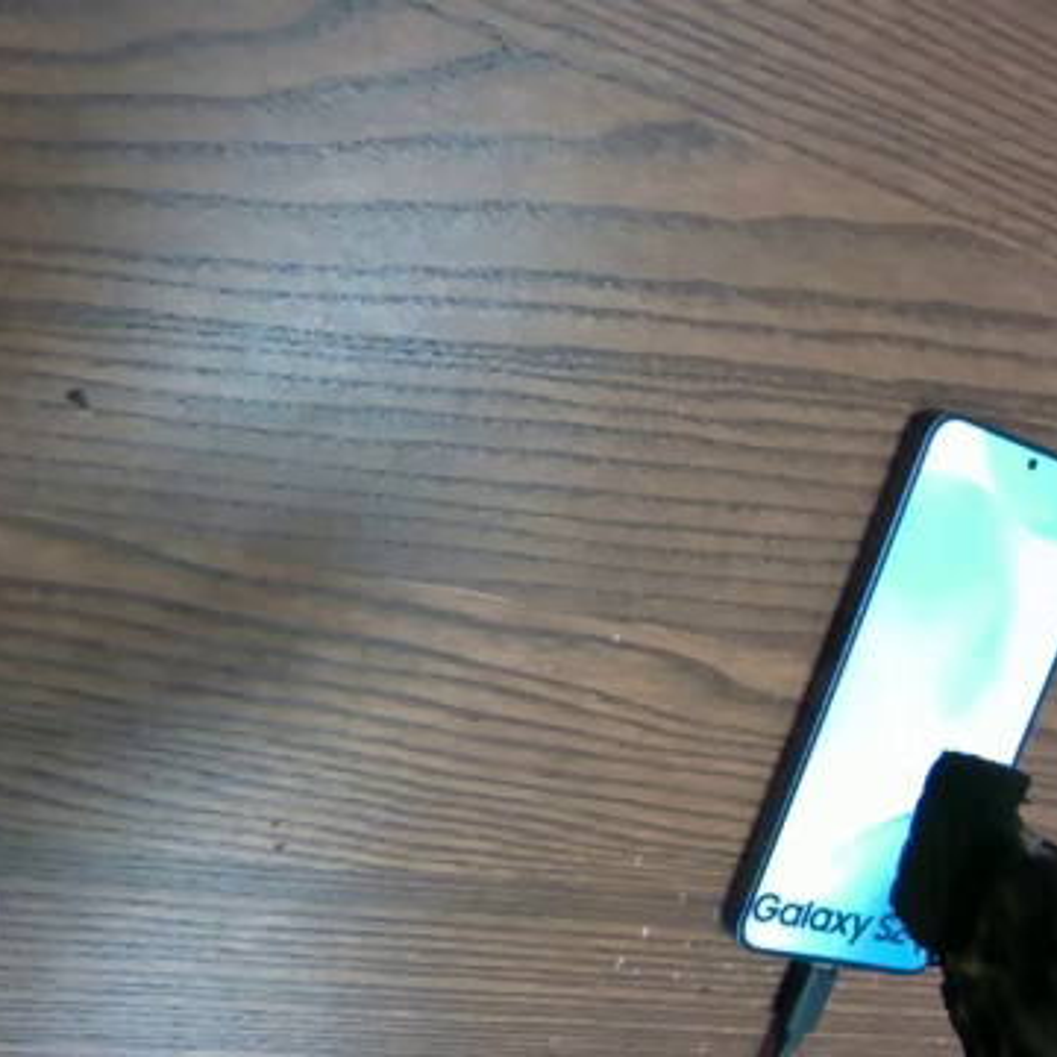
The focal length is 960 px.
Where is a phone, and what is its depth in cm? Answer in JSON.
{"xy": [990, 524], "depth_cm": 25.7}
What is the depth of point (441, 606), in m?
0.22
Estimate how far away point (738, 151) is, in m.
0.22
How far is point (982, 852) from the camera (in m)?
0.08
